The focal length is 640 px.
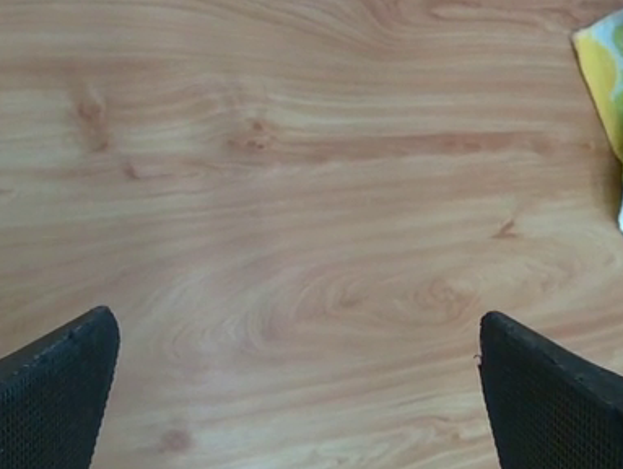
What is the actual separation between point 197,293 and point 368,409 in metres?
0.128

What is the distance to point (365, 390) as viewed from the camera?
382 millimetres

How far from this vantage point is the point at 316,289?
37.2cm

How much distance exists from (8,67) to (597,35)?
42.2 cm

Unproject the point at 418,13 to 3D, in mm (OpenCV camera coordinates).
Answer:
(71, -147, 424)

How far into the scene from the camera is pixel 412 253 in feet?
1.332

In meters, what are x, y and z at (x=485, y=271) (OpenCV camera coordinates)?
(0.118, 0.025, 0.433)

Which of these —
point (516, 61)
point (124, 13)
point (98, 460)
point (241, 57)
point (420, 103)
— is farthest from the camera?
point (516, 61)

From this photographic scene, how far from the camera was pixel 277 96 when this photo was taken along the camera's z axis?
37.0cm

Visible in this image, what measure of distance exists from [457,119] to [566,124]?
0.350 ft

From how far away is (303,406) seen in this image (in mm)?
362

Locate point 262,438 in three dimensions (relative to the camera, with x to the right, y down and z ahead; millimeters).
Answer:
(-27, 113, 349)

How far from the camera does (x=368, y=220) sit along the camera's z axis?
0.392m

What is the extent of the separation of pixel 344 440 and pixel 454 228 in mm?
155

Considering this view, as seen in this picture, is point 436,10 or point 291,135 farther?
point 436,10

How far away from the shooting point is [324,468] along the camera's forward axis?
1.198ft

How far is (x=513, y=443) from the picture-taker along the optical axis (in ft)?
0.404

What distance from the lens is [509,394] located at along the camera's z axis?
4.94 inches

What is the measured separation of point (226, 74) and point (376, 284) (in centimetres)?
15.3

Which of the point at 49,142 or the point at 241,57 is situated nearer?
the point at 49,142

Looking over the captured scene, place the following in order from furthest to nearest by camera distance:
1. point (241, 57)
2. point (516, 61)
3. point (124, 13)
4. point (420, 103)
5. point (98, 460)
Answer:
point (516, 61) > point (420, 103) > point (241, 57) > point (124, 13) > point (98, 460)

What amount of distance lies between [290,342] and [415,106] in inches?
6.86

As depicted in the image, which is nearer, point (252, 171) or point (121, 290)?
point (121, 290)
